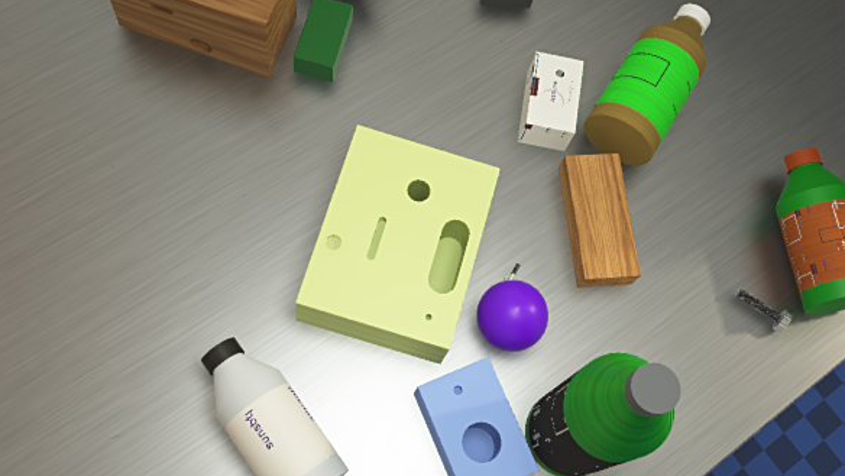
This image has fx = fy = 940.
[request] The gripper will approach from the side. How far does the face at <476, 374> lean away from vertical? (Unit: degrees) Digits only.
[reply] 90
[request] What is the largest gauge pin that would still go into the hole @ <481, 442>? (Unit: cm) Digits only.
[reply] 3.0
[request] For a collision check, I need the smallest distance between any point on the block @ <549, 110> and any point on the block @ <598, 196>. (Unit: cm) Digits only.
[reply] 1.5
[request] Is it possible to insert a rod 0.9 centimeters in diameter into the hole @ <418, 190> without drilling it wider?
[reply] yes
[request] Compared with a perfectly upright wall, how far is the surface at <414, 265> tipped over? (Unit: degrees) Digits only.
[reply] 90
